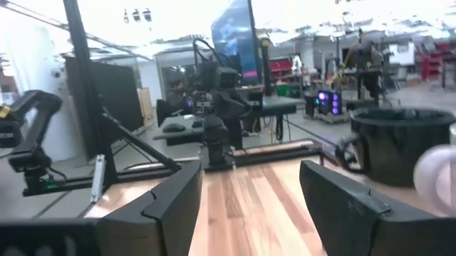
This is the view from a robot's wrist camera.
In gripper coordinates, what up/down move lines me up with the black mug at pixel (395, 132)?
40 mm down
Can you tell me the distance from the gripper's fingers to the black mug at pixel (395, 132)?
237 mm
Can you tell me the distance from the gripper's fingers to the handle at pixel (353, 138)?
245 mm
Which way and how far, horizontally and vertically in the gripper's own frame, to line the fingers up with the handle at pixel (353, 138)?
152 mm right, 60 mm down
